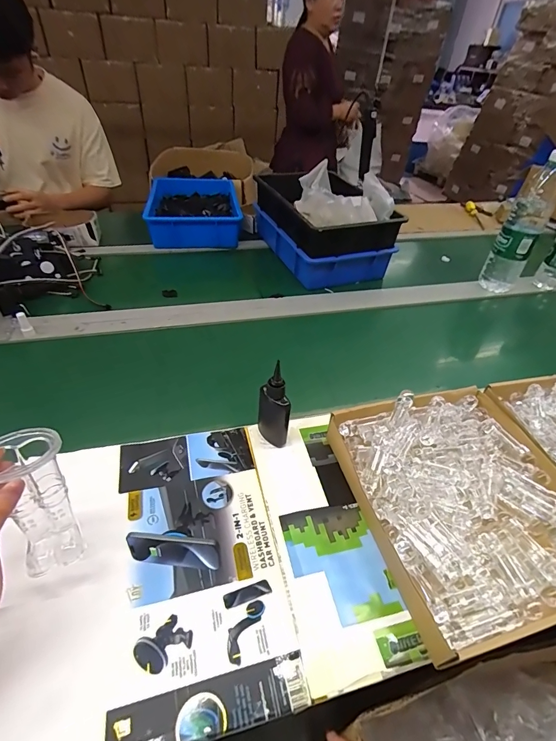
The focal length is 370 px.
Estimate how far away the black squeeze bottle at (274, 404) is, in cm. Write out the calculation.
Edges: (278, 360), (273, 446)
Physical size ~ 12.3 cm
Apparent size = sqrt((278 - 273)**2 + (446 - 360)**2) = 86 px
Depth = focal length * physical size / apparent size = 370 * 12.3 / 86 = 52.9 cm
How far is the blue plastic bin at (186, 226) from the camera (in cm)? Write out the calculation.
Edges: (142, 213), (242, 212)
Physical size ~ 32.5 cm
Apparent size = sqrt((242 - 142)**2 + (213 - 212)**2) = 100 px
Depth = focal length * physical size / apparent size = 370 * 32.5 / 100 = 120.2 cm
